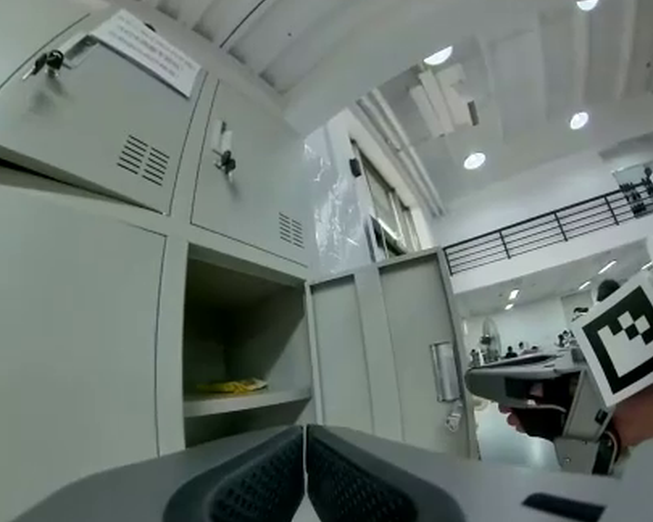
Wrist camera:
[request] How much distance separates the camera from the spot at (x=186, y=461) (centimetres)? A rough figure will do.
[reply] 6 centimetres, roughly.
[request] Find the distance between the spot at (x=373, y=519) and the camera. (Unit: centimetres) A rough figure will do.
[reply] Roughly 5 centimetres from the viewpoint.
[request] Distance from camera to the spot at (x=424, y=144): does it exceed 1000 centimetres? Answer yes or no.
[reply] no
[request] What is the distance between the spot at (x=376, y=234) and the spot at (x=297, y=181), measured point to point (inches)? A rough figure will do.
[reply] 110 inches
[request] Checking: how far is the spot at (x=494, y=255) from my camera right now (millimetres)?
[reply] The camera is 5580 millimetres from the spot at (x=494, y=255).
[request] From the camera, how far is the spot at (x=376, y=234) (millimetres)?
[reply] Depth: 3289 millimetres.
